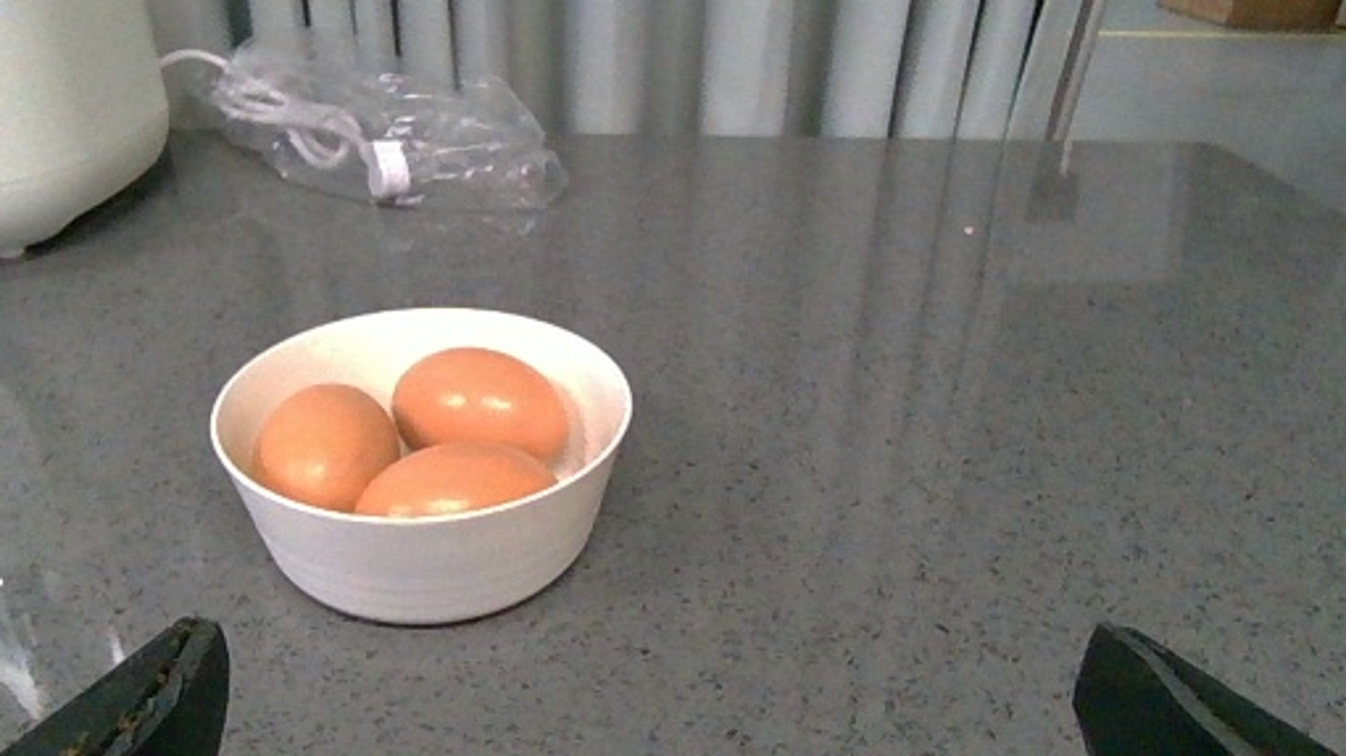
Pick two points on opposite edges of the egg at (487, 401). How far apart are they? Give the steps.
Physical size ≈ 5.4 cm
Opposite edges: (397, 392), (569, 411)
Size in pixels = √((569 - 397)² + (411 - 392)²) = 173 px
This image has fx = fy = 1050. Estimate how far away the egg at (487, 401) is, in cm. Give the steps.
Depth = focal length × physical size / size in pixels = 1050 × 5.4 / 173 = 32.8 cm
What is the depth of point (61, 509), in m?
0.33
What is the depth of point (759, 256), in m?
0.52
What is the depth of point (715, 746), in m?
0.25
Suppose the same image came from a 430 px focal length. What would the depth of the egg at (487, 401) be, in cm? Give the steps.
Depth = focal length × physical size / size in pixels = 430 × 5.4 / 173 = 13.4 cm
